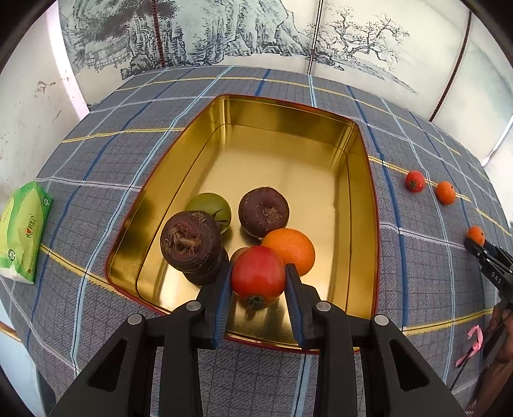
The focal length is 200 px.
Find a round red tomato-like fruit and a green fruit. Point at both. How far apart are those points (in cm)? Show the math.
Round red tomato-like fruit: at (259, 269), depth ≈ 10.0 cm
Green fruit: at (211, 203), depth ≈ 14.5 cm
Offset across the image ≈ 5.2 cm
Depth offset = 14.5 - 10.0 = 4.5 cm
Straight-line distance = sqrt(offset across the image^2 + depth offset^2) = sqrt(5.2^2 + 4.5^2) = 6.9 cm
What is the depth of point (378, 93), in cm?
46.5
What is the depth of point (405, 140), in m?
0.284
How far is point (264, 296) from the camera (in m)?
0.097
